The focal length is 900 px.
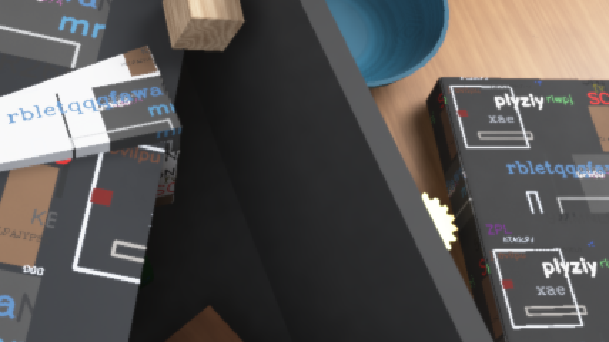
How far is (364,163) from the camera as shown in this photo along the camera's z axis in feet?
1.140

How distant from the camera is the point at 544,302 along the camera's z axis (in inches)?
19.41

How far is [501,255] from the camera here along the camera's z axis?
502 millimetres

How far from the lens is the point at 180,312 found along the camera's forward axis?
1.532ft

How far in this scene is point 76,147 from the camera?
14.20 inches

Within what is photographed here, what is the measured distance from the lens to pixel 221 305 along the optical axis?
474 millimetres

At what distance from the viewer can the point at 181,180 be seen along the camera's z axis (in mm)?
508
